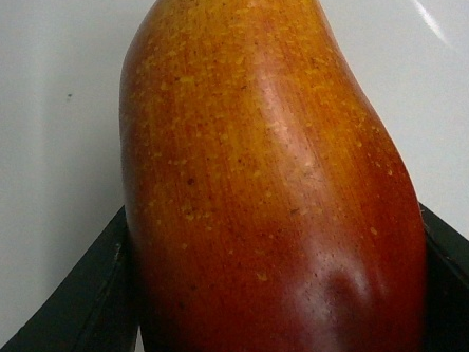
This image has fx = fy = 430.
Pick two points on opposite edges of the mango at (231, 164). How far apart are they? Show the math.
Physical span ≈ 5.2 cm
Endpoints: (122, 170), (400, 155)
Span in the image = √((400 - 122)² + (170 - 155)²) = 278 px
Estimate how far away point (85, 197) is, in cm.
13.9
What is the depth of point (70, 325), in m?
0.063
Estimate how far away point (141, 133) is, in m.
0.075
